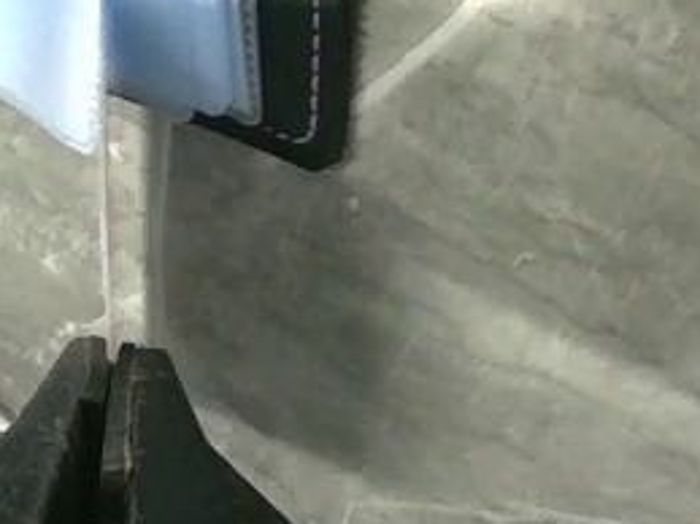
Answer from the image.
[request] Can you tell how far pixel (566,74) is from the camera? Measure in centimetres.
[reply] 13.6
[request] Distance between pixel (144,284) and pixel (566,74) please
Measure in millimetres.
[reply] 91
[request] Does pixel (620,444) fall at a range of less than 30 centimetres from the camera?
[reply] yes
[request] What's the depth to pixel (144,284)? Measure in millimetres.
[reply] 200
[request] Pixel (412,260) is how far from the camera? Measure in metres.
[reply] 0.163
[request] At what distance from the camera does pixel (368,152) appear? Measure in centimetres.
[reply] 15.7
